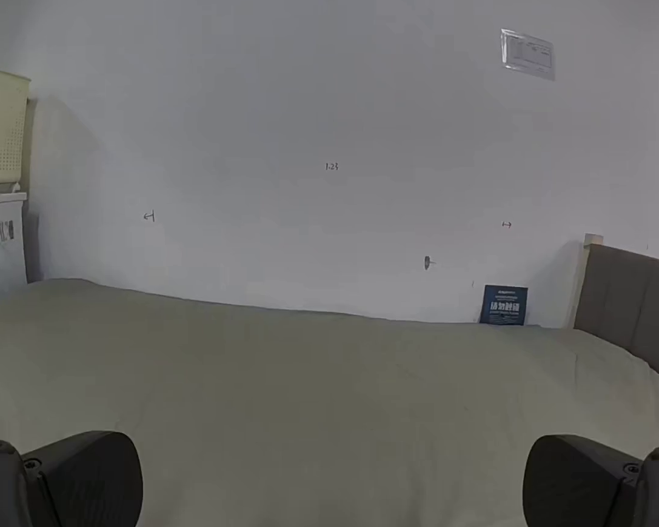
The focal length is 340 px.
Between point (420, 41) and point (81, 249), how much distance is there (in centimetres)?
148.1

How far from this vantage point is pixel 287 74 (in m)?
1.018

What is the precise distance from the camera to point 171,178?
1.099 metres

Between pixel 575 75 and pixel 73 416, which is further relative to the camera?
pixel 575 75

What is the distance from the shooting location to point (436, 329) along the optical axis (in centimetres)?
99.2

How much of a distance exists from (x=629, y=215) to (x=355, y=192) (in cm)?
110.0

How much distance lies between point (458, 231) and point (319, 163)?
0.501 m

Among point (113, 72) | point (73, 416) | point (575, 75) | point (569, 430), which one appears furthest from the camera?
point (113, 72)

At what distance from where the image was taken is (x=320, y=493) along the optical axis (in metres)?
0.366

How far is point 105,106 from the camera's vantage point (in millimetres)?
1062

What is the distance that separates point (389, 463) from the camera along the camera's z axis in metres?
0.426

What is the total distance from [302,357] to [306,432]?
0.270 metres

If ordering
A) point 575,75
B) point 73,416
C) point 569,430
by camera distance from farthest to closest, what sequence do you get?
point 575,75
point 569,430
point 73,416

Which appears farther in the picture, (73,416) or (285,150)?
(285,150)

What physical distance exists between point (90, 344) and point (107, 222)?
65.7 centimetres

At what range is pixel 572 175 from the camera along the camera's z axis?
1014 mm

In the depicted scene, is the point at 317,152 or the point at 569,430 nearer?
the point at 569,430

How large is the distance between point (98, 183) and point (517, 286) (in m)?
1.598

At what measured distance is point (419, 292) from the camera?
3.683 feet

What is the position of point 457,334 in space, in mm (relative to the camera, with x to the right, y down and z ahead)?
(376, 208, 957)

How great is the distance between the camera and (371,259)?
111.1 centimetres

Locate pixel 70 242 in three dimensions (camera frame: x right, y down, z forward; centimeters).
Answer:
(-106.9, -8.9, 116.3)

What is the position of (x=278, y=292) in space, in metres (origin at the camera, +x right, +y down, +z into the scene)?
(-0.171, 0.098, 1.144)
